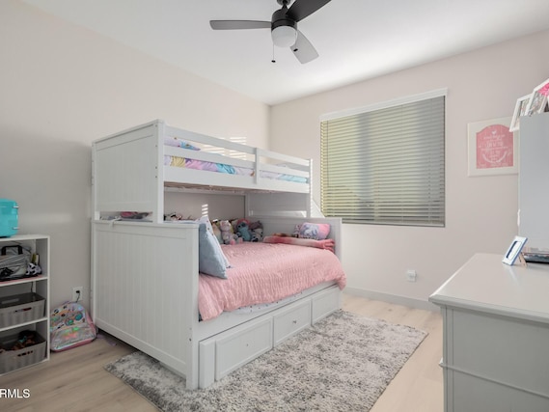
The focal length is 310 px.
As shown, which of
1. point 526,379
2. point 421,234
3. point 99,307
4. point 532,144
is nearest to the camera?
point 526,379

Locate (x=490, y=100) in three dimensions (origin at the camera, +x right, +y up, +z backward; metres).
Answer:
(1.97, 0.96, -2.82)

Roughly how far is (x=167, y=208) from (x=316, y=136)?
2.10 metres

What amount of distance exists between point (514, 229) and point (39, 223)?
3.92 meters

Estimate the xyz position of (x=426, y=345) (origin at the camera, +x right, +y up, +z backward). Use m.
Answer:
(1.16, -1.07, -2.34)

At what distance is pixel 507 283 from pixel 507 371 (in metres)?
0.38

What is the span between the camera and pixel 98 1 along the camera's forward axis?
7.23ft

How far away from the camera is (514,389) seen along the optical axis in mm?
933

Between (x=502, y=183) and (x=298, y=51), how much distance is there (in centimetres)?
214

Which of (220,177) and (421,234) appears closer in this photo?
(220,177)

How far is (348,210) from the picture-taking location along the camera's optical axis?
3.77 m

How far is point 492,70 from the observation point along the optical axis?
111 inches

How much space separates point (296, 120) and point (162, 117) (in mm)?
1842

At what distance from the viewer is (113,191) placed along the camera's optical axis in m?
2.33

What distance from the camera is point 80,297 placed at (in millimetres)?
2505

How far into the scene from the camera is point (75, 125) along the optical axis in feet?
8.19

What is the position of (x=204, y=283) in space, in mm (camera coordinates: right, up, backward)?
(-422, -460, -1815)

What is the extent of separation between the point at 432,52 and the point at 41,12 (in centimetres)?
335

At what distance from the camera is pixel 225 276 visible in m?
1.91

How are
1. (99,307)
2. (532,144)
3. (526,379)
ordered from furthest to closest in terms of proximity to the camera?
(99,307) → (532,144) → (526,379)

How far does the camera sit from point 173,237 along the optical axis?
1.85 meters

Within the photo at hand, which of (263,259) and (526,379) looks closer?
(526,379)

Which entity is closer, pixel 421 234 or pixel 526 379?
pixel 526 379
